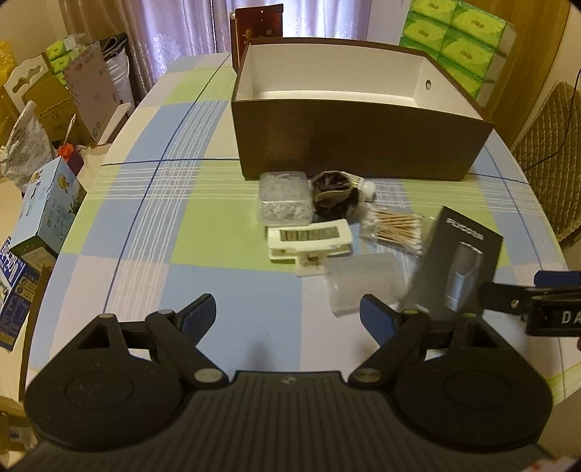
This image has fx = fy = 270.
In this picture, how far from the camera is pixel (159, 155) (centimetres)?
38.8 centimetres
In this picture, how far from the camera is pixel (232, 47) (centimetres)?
49.8 centimetres
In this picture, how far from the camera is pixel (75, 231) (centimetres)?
30.5 centimetres
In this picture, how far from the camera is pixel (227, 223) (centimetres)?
31.9 centimetres
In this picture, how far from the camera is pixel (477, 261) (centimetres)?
21.5 centimetres
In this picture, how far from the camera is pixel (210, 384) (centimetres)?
5.6 centimetres
